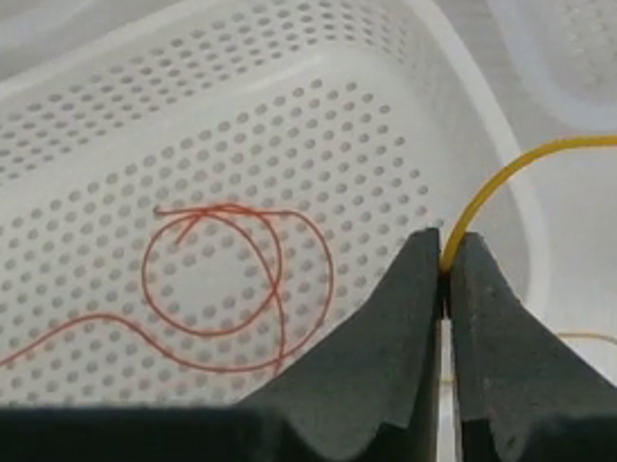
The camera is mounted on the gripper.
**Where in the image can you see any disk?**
I don't see the disk anywhere in the frame.

